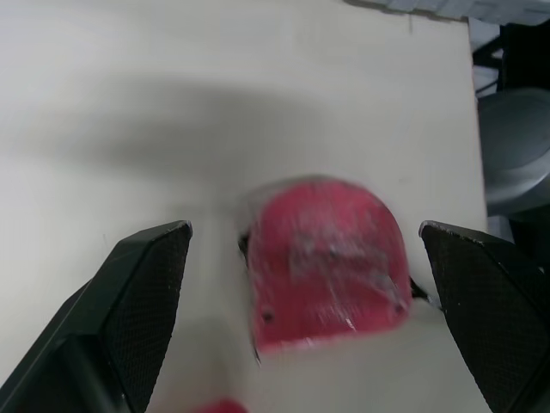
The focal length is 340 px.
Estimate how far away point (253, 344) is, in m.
0.11
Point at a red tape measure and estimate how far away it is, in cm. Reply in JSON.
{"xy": [326, 259], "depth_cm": 10.0}
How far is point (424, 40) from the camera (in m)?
0.17
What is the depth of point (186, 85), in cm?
13.9
